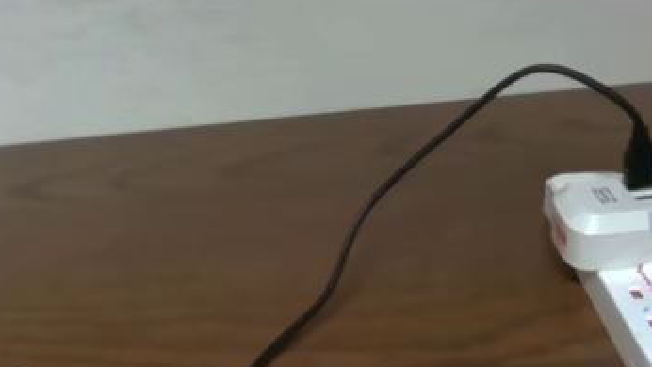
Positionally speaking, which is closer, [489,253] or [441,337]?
[441,337]

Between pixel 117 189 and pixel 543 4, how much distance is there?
16.70 inches

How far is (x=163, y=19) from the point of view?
0.589 m

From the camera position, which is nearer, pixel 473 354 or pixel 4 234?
pixel 473 354

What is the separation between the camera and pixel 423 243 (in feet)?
1.360

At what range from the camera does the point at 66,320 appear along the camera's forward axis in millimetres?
394

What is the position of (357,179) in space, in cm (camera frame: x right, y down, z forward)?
(2.6, -0.3, 50.3)

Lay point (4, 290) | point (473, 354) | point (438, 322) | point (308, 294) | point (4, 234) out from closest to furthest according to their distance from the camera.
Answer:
point (473, 354), point (438, 322), point (308, 294), point (4, 290), point (4, 234)

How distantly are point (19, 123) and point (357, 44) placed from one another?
1.186 feet

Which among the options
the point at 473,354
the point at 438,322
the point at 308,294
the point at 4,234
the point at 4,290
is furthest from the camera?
the point at 4,234

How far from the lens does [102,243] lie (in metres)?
0.468

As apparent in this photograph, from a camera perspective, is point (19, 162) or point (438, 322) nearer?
point (438, 322)

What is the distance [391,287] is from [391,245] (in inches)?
1.74

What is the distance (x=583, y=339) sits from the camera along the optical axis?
0.318 metres

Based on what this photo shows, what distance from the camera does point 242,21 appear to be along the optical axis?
588 mm

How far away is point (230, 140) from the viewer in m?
0.605

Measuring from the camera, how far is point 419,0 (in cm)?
57.2

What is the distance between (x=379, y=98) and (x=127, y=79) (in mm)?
254

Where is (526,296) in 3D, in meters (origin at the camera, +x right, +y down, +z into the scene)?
(0.118, 0.066, 0.354)

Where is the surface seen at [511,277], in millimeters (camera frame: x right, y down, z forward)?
(114, 58, 371)

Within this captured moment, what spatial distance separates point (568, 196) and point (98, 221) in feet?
1.182

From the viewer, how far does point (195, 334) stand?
36.6 cm

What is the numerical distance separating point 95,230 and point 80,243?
0.020m
